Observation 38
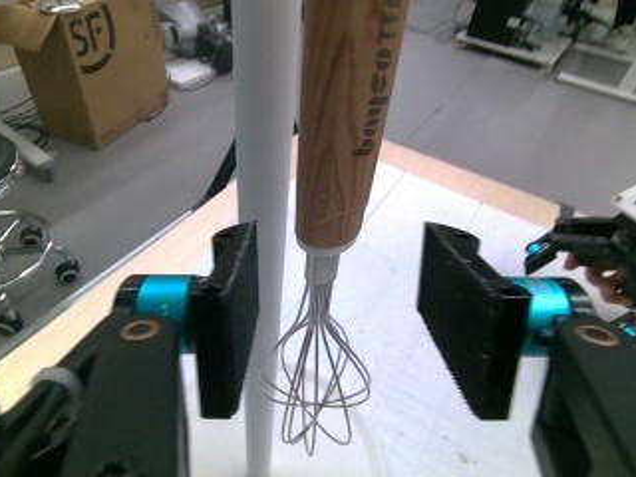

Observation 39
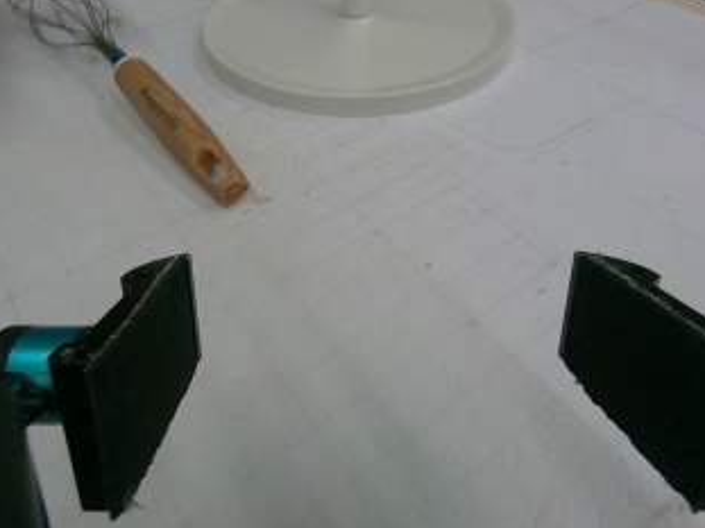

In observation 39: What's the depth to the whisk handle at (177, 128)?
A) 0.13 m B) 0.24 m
B) 0.24 m

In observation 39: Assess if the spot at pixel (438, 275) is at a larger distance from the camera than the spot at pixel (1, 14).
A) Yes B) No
B) No

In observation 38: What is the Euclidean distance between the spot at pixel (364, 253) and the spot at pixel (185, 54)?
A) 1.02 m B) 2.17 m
B) 2.17 m

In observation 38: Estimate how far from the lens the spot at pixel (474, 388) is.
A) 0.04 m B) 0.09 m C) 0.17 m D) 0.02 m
B) 0.09 m

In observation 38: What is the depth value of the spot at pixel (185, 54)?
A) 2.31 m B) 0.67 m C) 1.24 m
A) 2.31 m

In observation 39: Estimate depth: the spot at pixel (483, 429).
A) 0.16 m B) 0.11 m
A) 0.16 m

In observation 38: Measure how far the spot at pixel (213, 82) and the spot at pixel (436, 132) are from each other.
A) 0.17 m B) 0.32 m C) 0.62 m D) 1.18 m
D) 1.18 m

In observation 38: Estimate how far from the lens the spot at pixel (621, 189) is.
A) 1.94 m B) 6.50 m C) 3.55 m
A) 1.94 m

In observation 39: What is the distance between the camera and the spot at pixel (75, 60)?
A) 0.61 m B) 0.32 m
B) 0.32 m

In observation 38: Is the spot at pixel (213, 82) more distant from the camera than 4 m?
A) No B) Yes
A) No

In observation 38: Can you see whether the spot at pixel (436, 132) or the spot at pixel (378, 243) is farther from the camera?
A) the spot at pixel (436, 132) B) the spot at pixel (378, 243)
A) the spot at pixel (436, 132)

